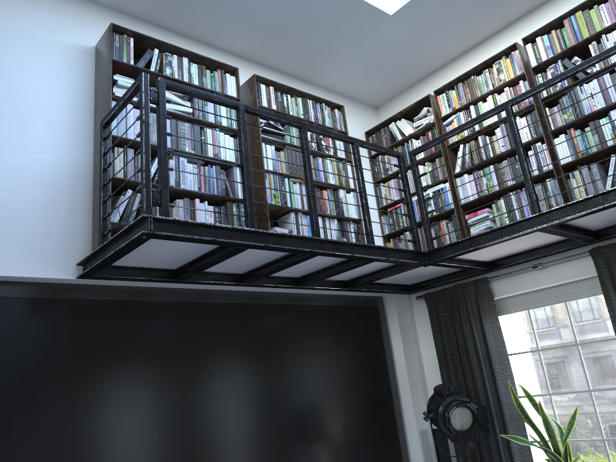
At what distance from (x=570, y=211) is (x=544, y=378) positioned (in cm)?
173

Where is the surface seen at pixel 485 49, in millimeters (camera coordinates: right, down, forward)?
(1650, -1496, 4964)

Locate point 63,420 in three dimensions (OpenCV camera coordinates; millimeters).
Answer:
(-1390, 1197, 3029)

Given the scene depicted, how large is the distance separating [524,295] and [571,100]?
1.62 metres

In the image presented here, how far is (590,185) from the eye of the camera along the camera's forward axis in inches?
151

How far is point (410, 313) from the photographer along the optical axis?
203 inches

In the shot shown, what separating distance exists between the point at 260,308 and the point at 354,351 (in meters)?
1.03

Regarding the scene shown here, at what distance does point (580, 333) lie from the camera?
4.14 m

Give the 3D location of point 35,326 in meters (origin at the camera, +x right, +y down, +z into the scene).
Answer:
(-1.58, 0.68, 3.09)

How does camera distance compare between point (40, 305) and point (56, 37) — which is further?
point (56, 37)

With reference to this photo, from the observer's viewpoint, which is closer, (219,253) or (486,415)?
(219,253)

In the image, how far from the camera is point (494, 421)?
432cm

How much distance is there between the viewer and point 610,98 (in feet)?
12.5

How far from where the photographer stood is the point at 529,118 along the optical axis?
426 centimetres

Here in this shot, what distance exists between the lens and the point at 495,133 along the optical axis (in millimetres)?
4472

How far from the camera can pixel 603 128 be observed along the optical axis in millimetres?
3818

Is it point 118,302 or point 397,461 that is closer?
point 118,302

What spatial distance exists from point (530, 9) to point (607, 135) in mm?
1487

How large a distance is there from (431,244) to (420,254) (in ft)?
0.36

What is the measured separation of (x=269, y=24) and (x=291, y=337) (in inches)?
101

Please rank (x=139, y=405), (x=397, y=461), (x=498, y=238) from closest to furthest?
(x=139, y=405) → (x=498, y=238) → (x=397, y=461)

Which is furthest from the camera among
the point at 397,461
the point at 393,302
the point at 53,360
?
the point at 393,302

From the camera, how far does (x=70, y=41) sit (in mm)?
3722
